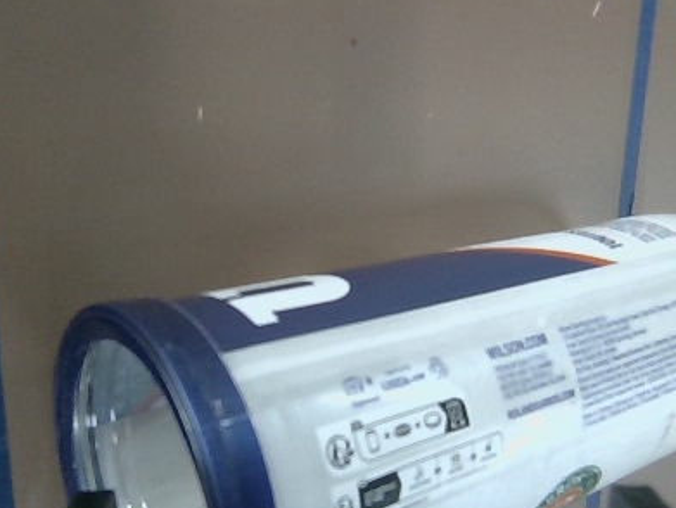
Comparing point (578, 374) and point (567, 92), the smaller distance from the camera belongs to point (578, 374).
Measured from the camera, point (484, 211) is 0.265m away.
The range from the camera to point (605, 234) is 0.231m.
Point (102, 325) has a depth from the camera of 0.154m.
